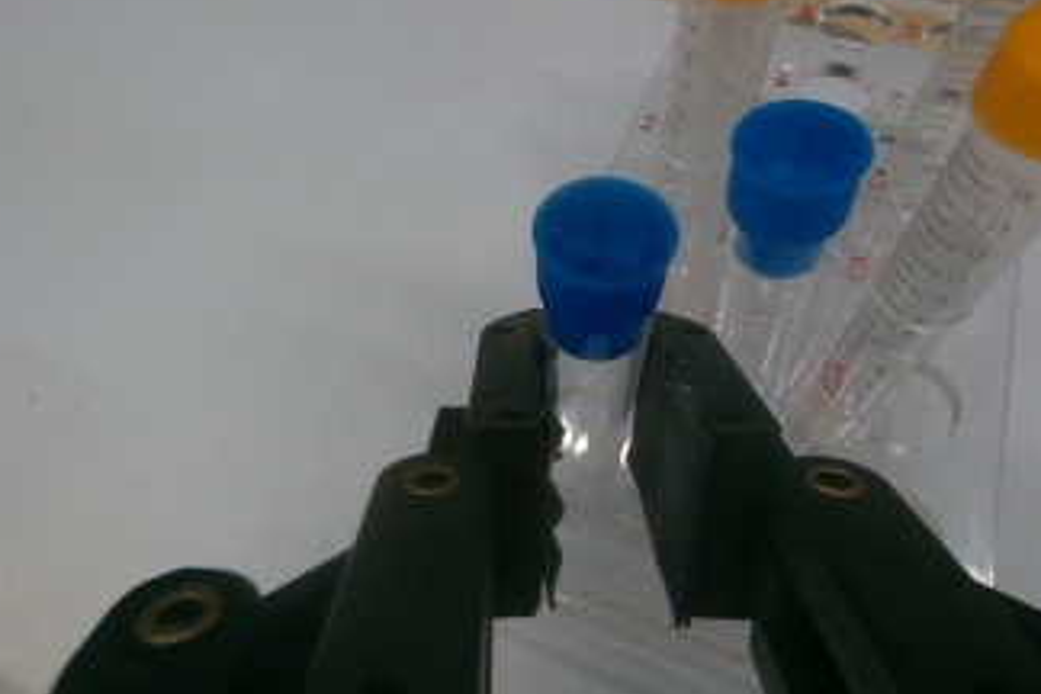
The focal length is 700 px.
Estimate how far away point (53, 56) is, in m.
0.300
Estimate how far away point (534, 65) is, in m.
0.273
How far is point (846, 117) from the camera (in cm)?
8.6
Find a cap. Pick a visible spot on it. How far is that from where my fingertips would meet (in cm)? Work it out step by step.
Where the fingertips would meet: at (578, 374), depth ≈ 11.2 cm
Cap: at (605, 232), depth ≈ 7.0 cm
Forward = object depth - fingertip depth = 7.0 - 11.2 = -4.2 cm
Right of the fingertips ≈ -0.1 cm
Down from the fingertips ≈ -1.7 cm
Total distance = √(forward² + right² + down²) = √((-4.2)² + (-0.1)² + (-1.7)²) = 4.5 cm
